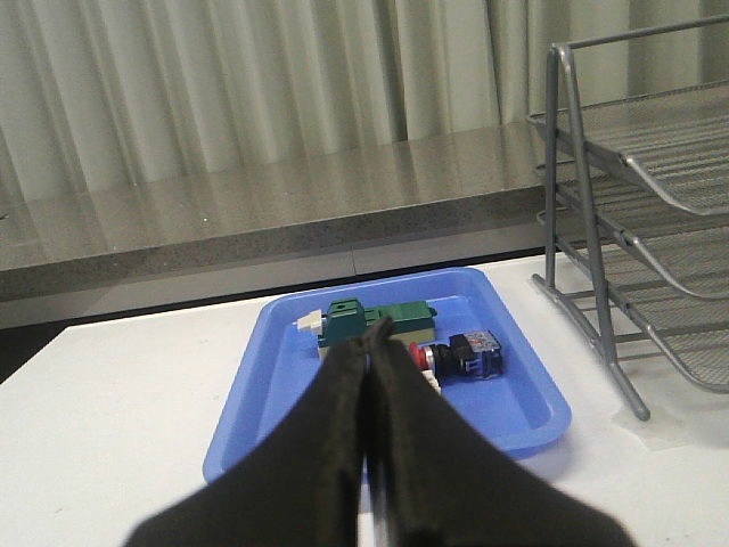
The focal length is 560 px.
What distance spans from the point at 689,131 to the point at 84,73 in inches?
46.29

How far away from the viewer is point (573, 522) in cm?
6.1

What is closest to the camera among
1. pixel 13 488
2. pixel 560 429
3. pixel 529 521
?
pixel 529 521

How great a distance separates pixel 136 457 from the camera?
18.69 inches

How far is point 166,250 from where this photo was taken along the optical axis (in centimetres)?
75.0

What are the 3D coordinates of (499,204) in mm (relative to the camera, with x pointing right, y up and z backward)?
(173, 56, -721)

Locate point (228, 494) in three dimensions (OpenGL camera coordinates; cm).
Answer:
(-1.6, -2.9, -6.7)

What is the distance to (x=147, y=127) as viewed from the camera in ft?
4.136

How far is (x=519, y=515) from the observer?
6.2 cm

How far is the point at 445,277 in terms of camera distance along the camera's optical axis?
657 millimetres

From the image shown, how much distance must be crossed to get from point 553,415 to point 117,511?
1.061 ft

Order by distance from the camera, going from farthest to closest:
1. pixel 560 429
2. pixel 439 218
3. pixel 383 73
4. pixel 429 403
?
1. pixel 383 73
2. pixel 439 218
3. pixel 560 429
4. pixel 429 403

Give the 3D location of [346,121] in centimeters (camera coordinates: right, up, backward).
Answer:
(-4.2, 28.8, -127.2)

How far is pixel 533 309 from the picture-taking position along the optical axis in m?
0.600

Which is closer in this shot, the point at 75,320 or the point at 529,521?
the point at 529,521

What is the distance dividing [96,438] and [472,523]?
0.540 meters

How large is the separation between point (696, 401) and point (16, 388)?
0.677m

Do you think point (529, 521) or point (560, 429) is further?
point (560, 429)

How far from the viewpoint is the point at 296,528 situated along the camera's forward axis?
0.199 ft

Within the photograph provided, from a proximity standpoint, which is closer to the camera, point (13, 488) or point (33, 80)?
point (13, 488)

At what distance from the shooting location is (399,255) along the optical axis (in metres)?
0.754

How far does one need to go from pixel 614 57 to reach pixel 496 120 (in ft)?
0.890

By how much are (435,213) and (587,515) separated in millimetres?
673
